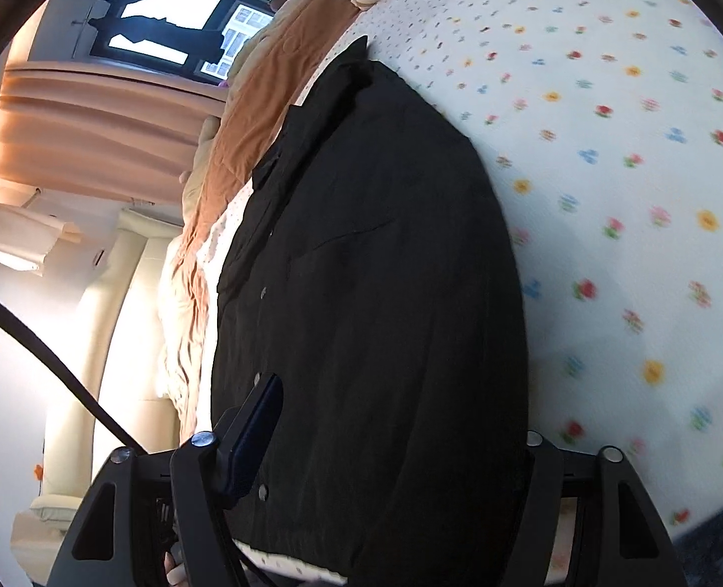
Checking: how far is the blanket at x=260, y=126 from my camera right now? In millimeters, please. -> 777 millimeters.
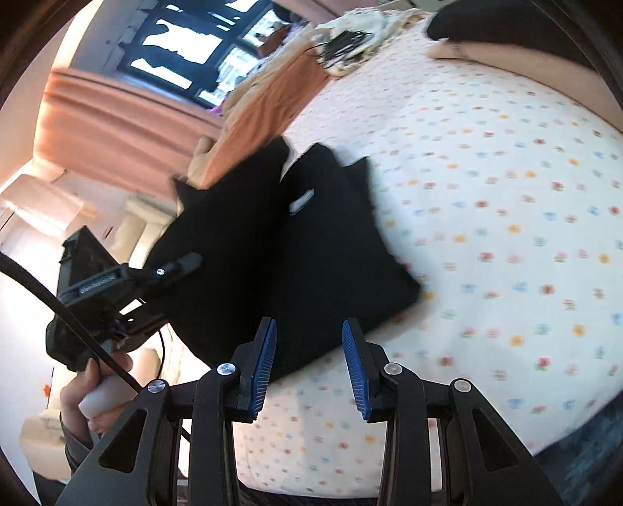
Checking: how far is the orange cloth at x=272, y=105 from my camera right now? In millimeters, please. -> 744 millimeters.
